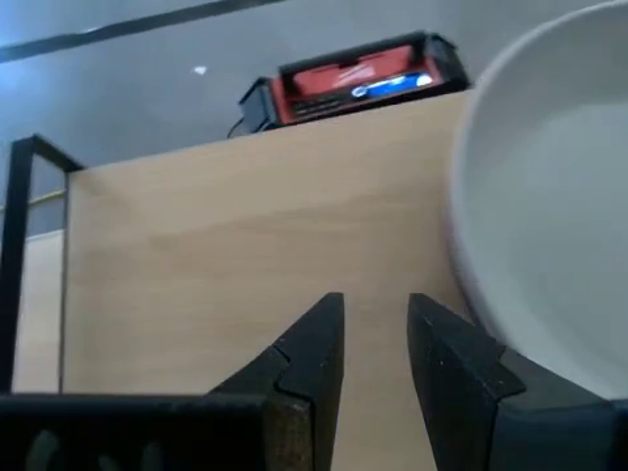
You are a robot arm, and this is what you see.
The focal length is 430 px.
<question>what is distance of point (50,67) to the camera</question>
<answer>169 cm</answer>
<question>Depth comparison between point (500,135) and point (141,107): which is farther?</question>
<answer>point (141,107)</answer>
<question>Which would the camera see as farther away: point (548,281) or point (463,29)?</question>
<answer>point (463,29)</answer>
<question>how far point (500,135) from point (81,63)</question>
<answer>189 cm</answer>
